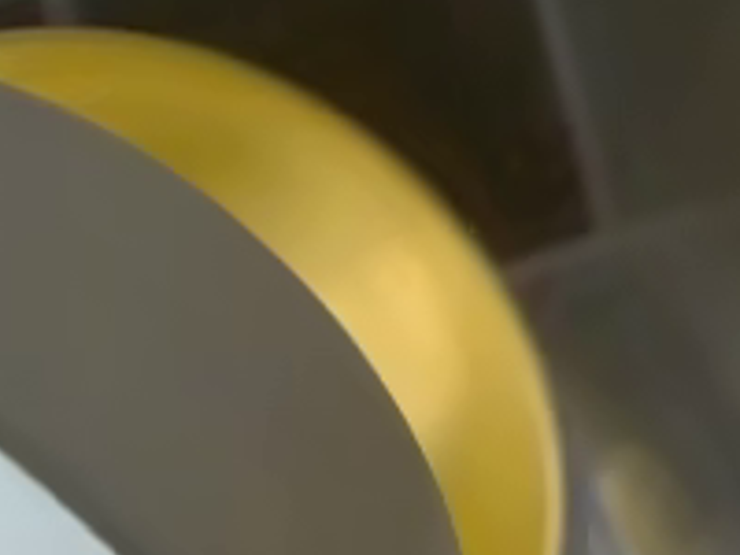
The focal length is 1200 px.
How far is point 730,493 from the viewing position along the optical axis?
205 millimetres

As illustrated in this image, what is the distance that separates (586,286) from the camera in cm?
20.2

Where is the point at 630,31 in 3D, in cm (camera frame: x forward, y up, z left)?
(19.2, 4.0, -4.2)

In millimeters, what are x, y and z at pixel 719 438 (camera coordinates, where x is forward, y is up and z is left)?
(204, -28, -61)

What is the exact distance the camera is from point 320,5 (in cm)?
19.6

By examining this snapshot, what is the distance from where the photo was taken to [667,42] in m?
0.192

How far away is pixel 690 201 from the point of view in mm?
197

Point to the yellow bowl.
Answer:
(360, 290)

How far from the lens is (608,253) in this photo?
0.200 meters

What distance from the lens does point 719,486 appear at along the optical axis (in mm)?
205

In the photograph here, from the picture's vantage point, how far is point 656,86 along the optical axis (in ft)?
0.636
